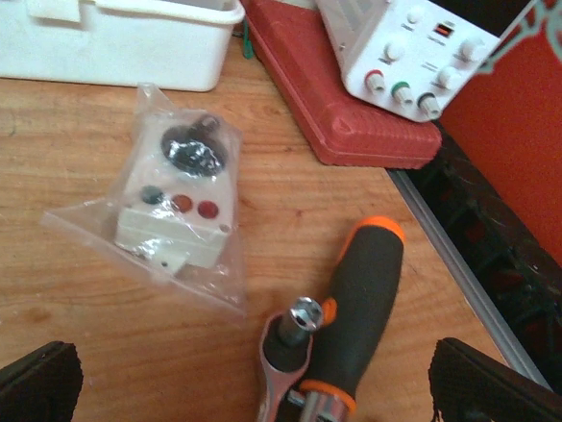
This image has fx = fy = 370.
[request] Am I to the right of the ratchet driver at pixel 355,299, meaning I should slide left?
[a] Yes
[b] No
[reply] [b] No
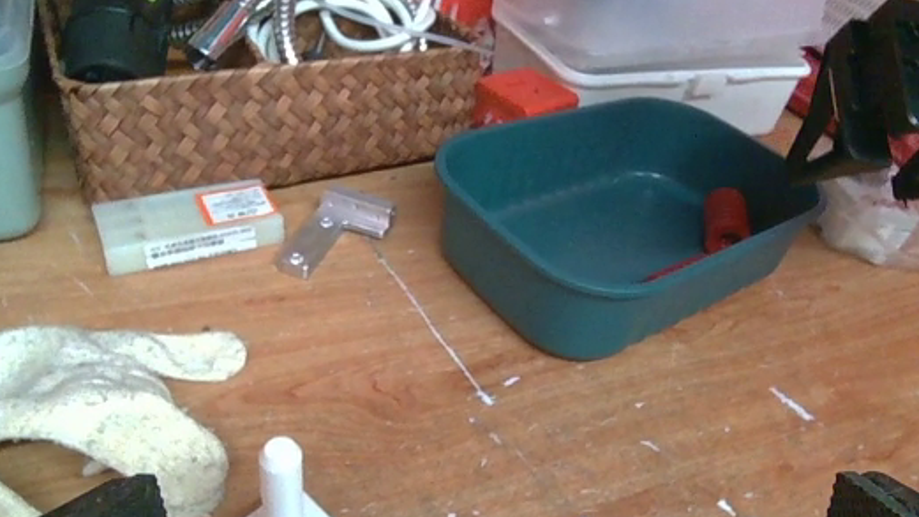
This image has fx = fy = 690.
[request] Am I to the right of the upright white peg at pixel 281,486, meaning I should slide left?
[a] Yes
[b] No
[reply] [a] Yes
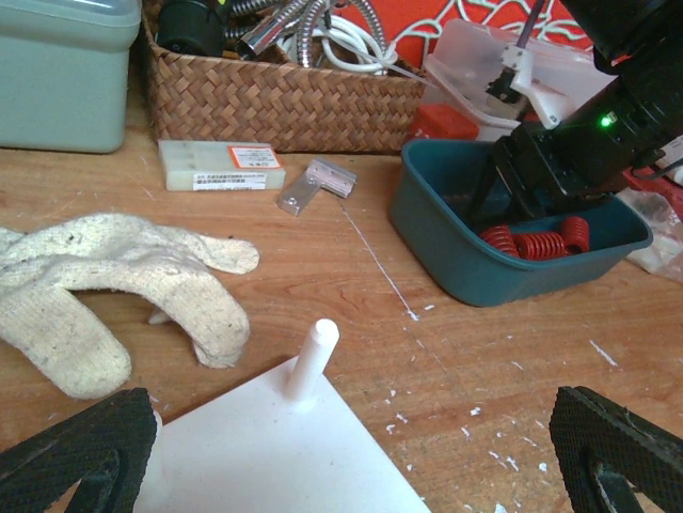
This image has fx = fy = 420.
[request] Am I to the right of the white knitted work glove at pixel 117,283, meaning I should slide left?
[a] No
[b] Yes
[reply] [b] Yes
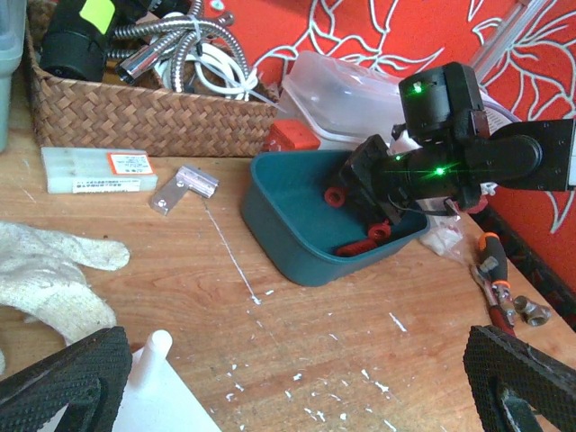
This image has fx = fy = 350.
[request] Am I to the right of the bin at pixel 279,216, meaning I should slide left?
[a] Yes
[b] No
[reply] [a] Yes
